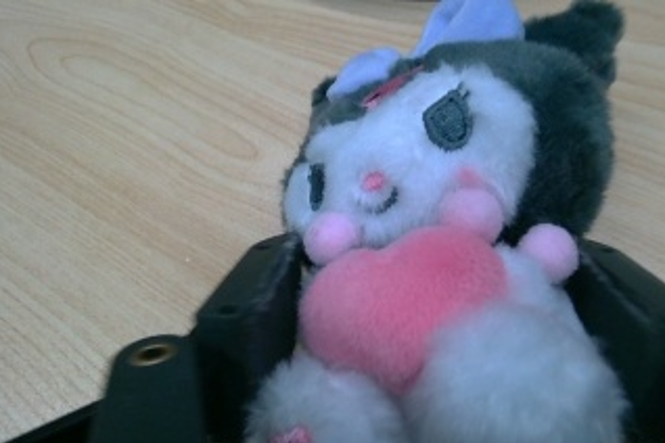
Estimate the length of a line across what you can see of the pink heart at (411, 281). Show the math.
Actual size ~ 2.7 cm
Endpoints: (331, 362), (463, 230)
Apparent size = sqrt((463 - 331)**2 + (362 - 230)**2) = 187 px
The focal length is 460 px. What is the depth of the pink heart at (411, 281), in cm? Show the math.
Depth = focal length * actual size / apparent size = 460 * 2.7 / 187 = 6.6 cm
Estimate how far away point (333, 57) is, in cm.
17.2
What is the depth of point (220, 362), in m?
0.067
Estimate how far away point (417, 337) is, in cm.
6.1
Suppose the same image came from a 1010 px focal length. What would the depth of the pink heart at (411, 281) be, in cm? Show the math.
Depth = focal length * actual size / apparent size = 1010 * 2.7 / 187 = 14.6 cm
